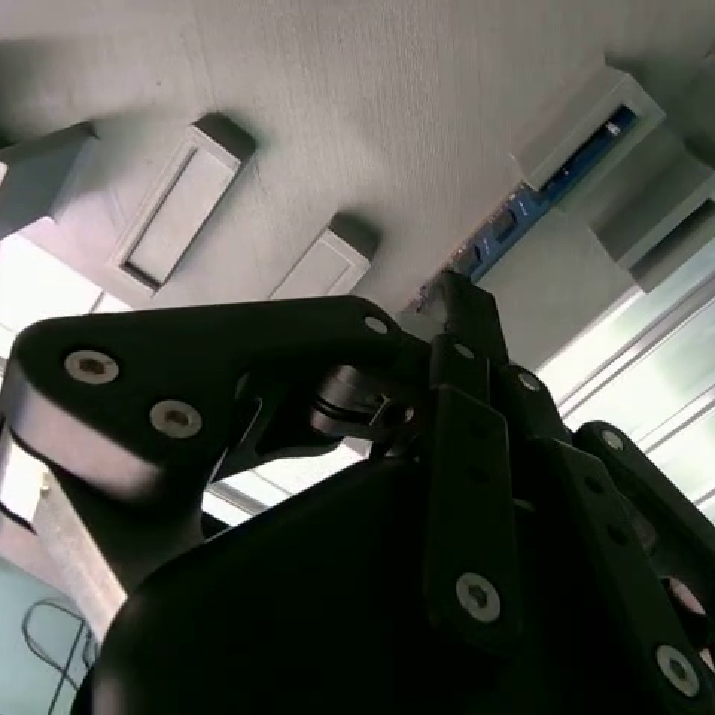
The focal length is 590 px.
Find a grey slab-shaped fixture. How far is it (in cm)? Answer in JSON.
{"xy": [213, 149], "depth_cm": 16.6}
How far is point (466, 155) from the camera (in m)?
0.177
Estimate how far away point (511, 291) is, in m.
0.200
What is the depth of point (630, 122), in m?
0.148
